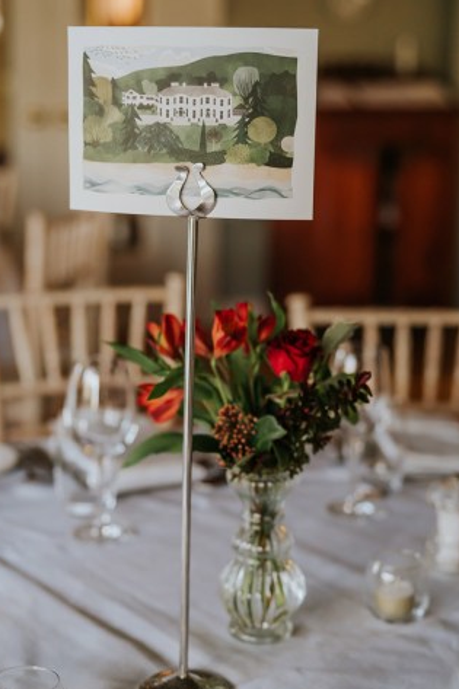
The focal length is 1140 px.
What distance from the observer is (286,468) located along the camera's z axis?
1.12 metres

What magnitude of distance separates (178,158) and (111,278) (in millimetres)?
4400

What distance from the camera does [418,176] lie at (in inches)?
221

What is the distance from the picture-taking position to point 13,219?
499cm

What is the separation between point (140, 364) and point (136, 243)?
4.23m

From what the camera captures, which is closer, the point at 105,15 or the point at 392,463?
the point at 392,463

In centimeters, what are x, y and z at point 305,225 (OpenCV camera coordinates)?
(37, -58, 547)

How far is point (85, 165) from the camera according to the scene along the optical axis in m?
1.02

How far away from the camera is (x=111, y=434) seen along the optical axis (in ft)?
5.02

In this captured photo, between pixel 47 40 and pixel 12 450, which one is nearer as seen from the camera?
pixel 12 450

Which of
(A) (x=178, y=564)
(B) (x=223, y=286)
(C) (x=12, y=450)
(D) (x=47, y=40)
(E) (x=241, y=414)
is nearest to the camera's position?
(E) (x=241, y=414)

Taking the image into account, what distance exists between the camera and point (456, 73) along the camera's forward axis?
5.91 m

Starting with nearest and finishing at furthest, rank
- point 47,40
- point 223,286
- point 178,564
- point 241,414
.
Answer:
point 241,414, point 178,564, point 47,40, point 223,286

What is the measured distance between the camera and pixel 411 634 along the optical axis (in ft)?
3.88

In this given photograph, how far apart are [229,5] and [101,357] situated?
4.40 m

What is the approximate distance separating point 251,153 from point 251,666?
0.49 m

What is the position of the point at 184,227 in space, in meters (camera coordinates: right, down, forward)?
(-0.20, -0.53, 5.14)

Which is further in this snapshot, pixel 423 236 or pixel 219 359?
pixel 423 236

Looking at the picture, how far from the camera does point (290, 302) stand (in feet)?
6.98

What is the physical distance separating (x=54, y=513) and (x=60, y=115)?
3.78 metres

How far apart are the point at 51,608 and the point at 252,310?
38 cm

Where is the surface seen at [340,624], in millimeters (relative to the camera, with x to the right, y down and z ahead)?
(117, 295, 1199)

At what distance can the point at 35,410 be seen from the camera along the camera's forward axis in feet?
8.90
